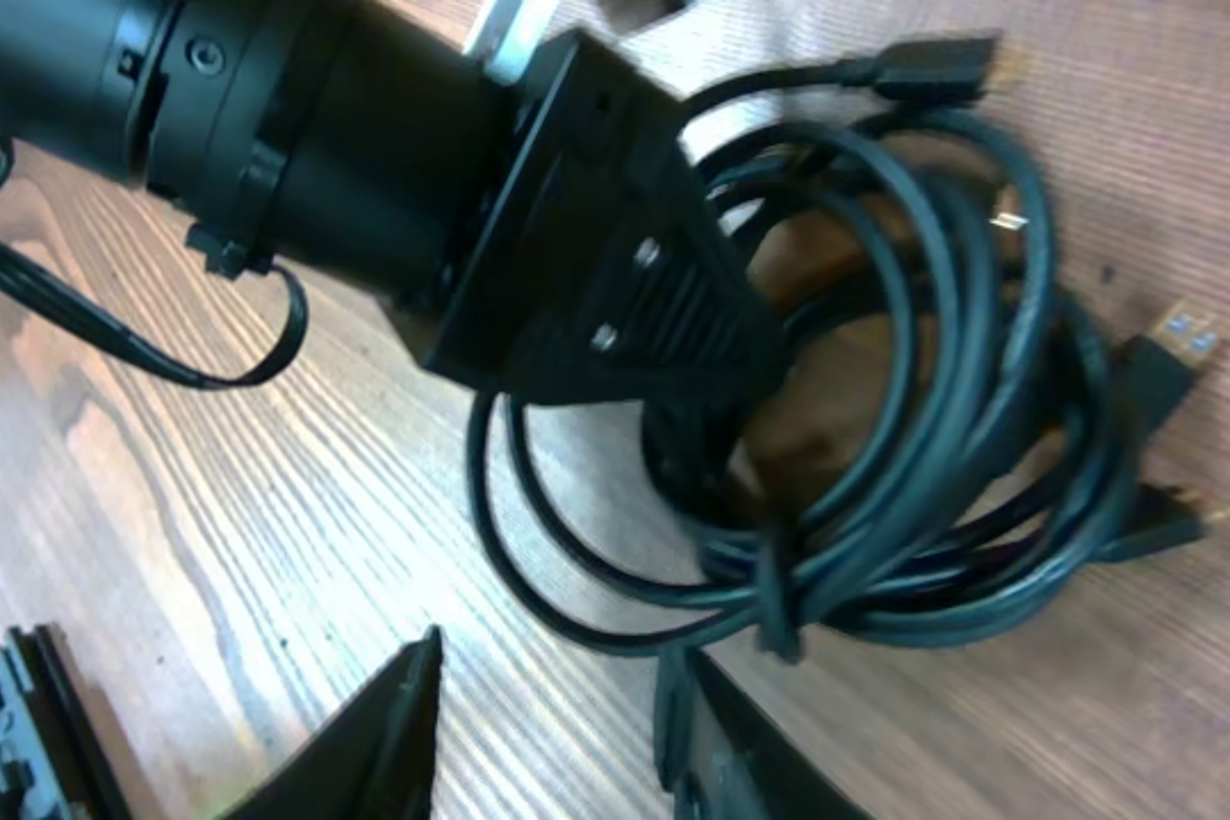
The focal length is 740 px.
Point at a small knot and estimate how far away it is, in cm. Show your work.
Pixel: (780, 638)
Endpoints: (774, 530), (781, 660)
Apparent size = sqrt((781 - 774)^2 + (660 - 530)^2) = 130 px
Real size: about 2.7 cm
Distance = focal length * real size / apparent size = 740 * 2.7 / 130 = 15.4 cm
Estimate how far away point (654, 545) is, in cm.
22.5
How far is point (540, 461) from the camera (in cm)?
25.2
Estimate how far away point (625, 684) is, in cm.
22.3
